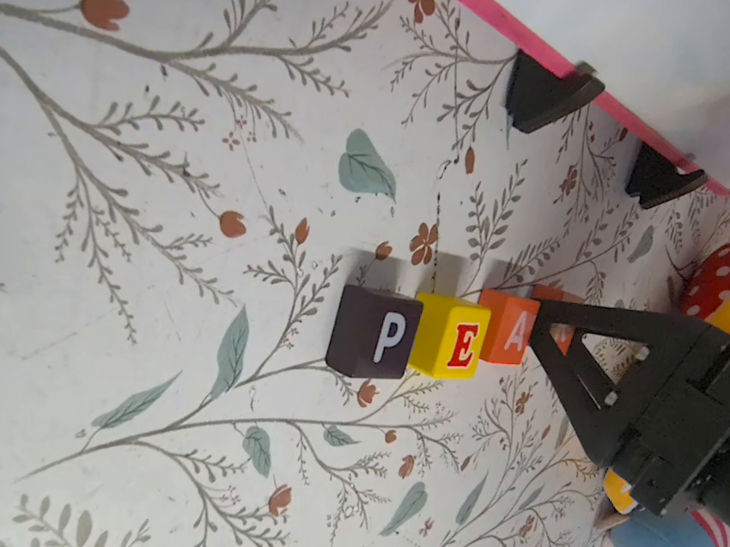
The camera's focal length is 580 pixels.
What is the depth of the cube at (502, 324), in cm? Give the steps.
True size ≈ 2.9 cm
Edges: (493, 363), (510, 295)
Size in the image = sqrt((510 - 493)^2 + (363 - 295)^2) = 70 px
Depth = focal length * true size / size in the image = 580 * 2.9 / 70 = 24.0 cm
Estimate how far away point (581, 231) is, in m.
0.299
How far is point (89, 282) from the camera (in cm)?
15.1
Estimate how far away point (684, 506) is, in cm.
22.9
